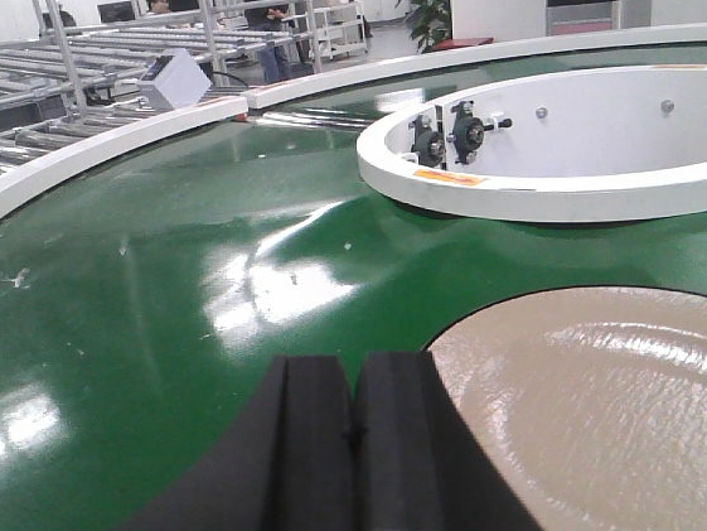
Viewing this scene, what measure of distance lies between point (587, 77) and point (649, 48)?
470 millimetres

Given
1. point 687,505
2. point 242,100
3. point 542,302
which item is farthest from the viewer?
point 242,100

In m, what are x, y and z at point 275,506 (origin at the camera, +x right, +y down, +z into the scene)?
(-0.010, 0.031, 0.081)

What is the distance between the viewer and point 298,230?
2.196 ft

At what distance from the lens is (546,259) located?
0.526 meters

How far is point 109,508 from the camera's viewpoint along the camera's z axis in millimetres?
337

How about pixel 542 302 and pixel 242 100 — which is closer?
pixel 542 302

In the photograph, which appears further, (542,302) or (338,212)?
(338,212)

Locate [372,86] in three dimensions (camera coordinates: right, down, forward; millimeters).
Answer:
(42, -408, 1403)

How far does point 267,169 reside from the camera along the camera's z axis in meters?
0.906

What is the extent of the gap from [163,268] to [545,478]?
1.475 ft

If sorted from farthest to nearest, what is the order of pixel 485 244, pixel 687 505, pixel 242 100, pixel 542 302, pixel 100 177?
pixel 242 100
pixel 100 177
pixel 485 244
pixel 542 302
pixel 687 505

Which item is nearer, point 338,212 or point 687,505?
point 687,505

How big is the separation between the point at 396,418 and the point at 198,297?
48.2cm

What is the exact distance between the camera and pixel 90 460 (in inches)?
14.71

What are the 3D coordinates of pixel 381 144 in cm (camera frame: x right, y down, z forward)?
(3.5, -15.7, 80.1)

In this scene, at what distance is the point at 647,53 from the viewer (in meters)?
1.345

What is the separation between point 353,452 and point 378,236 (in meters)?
0.535

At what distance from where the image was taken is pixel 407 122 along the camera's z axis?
3.041 ft

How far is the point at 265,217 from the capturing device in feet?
2.367

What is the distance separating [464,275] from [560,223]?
12.8 centimetres

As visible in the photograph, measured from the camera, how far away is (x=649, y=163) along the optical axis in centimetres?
103.1

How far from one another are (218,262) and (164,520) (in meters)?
0.557
